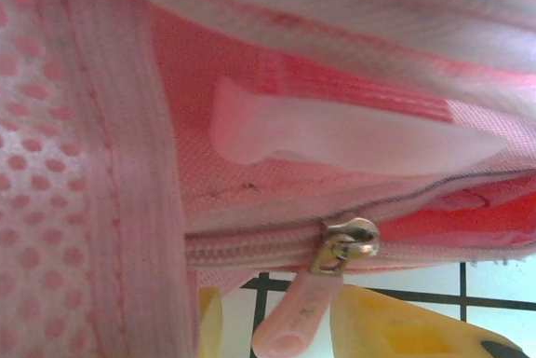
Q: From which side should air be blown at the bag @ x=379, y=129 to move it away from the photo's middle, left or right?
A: Left
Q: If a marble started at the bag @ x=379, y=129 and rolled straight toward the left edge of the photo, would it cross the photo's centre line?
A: Yes
